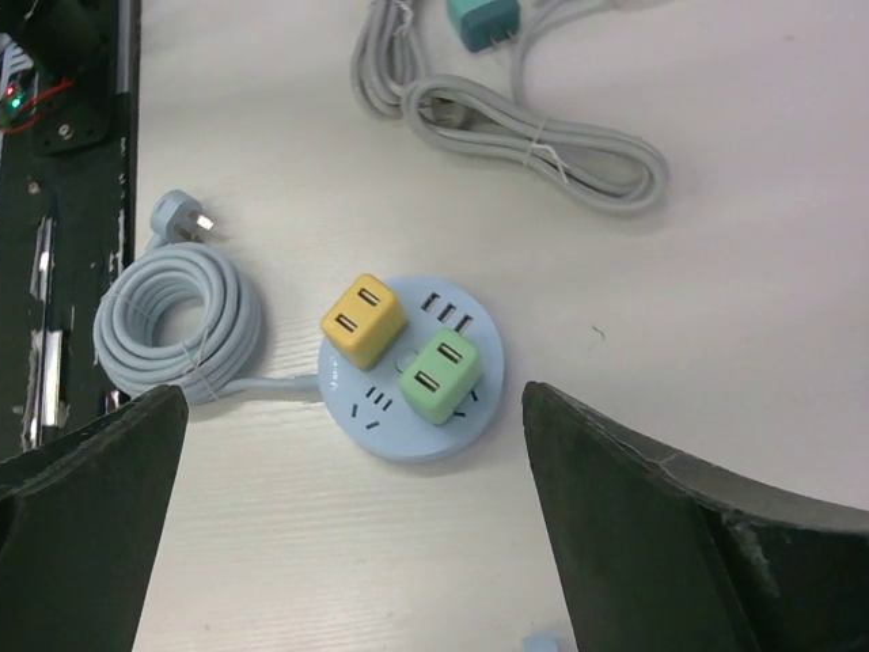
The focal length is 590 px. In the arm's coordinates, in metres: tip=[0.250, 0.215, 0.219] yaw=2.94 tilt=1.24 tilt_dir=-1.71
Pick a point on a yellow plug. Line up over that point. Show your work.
Yellow plug: pixel (365, 319)
Spot straight below the gripper: (419, 477)
Error right in the picture ≈ -0.019 m
Error up in the picture ≈ 0.073 m
Picture right, in the arm's axes = (cos(yaw), sin(yaw)) = (cos(2.94), sin(2.94)) = (-0.980, 0.200)
Picture up, in the arm's axes = (-sin(yaw), cos(yaw)) = (-0.200, -0.980)
Move = error right * picture right + error up * picture up = -0.019 * (-0.980, 0.200) + 0.073 * (-0.200, -0.980) = (0.004, -0.075) m
New position = tip + move = (0.250, 0.215) + (0.004, -0.075) = (0.254, 0.140) m
Distance to move = sqrt(0.004^2 + (-0.075)^2) = 0.075 m
Lined up already (within 0.02 m)? 0.075 >= 0.02, so no
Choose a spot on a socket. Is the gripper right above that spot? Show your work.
Socket: pixel (390, 431)
Spot straight below the gripper: (419, 477)
Error right in the picture ≈ -0.013 m
Error up in the picture ≈ 0.023 m
Picture right, in the arm's axes = (cos(yaw), sin(yaw)) = (cos(2.94), sin(2.94)) = (-0.980, 0.200)
Picture up, in the arm's axes = (-sin(yaw), cos(yaw)) = (-0.200, -0.980)
Move = error right * picture right + error up * picture up = -0.013 * (-0.980, 0.200) + 0.023 * (-0.200, -0.980) = (0.008, -0.025) m
New position = tip + move = (0.250, 0.215) + (0.008, -0.025) = (0.258, 0.190) m
Distance to move = sqrt(0.008^2 + (-0.025)^2) = 0.026 m
Lined up (within 0.02 m)? 0.026 >= 0.02, so no
